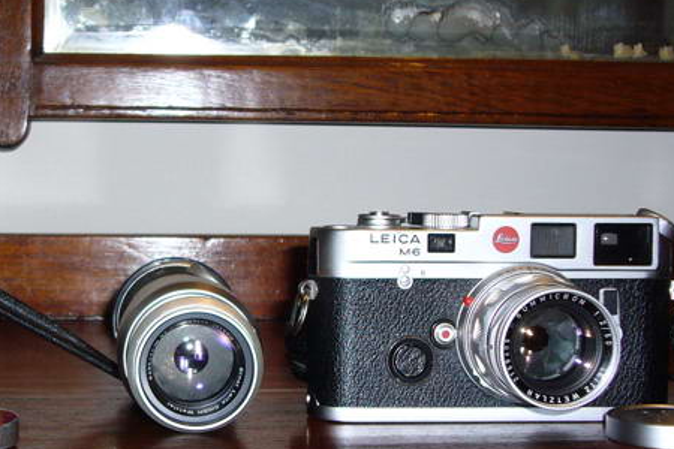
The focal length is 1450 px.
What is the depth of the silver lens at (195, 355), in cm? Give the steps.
Endpoints: (187, 258), (188, 433)
Real size ~ 6.9 cm
Apparent size = sqrt((188 - 187)**2 + (433 - 258)**2) = 175 px
Depth = focal length * real size / apparent size = 1450 * 6.9 / 175 = 57.2 cm
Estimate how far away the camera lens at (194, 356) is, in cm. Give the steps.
Endpoints: (189, 259), (189, 433)
Real size ~ 6.9 cm
Apparent size = 433 - 259 = 174 px
Depth = focal length * real size / apparent size = 1450 * 6.9 / 174 = 57.5 cm
